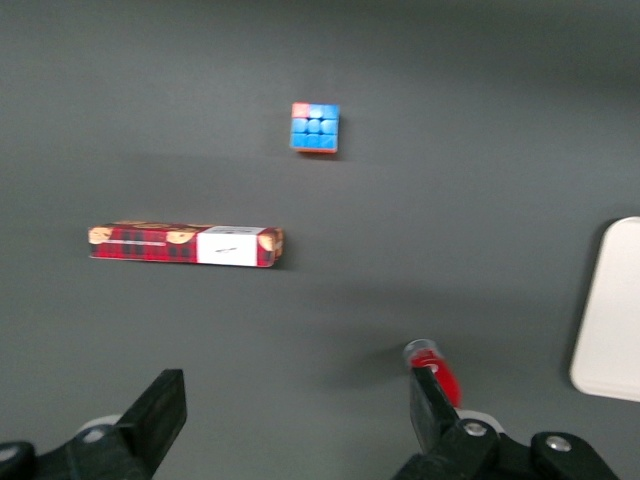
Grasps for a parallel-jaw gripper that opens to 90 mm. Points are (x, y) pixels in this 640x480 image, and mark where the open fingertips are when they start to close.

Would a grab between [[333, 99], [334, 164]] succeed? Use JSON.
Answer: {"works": true}

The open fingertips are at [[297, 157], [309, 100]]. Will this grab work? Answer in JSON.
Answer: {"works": true}

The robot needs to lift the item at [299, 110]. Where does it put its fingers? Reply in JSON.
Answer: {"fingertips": [[287, 128], [344, 132]]}

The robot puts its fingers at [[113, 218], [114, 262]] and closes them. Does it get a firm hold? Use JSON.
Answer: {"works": false, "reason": "off_balance"}

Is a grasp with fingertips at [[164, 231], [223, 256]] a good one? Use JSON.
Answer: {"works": false, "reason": "too_narrow"}

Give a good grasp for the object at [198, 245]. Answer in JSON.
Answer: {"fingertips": [[190, 221], [190, 265]]}

